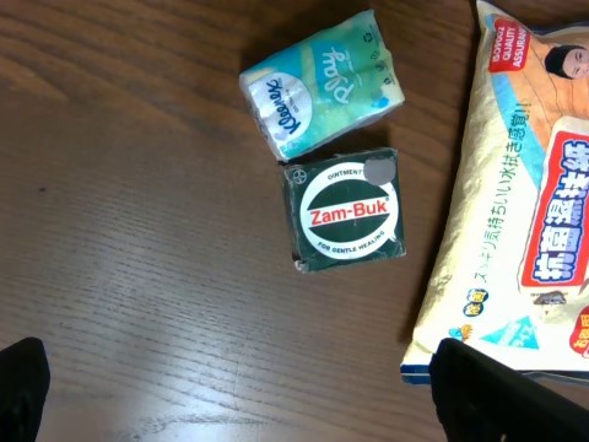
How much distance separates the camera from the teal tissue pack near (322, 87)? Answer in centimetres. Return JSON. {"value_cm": 20.3}
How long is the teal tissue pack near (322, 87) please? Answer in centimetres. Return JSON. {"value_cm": 7.6}
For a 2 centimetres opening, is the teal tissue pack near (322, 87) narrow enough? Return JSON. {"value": false}
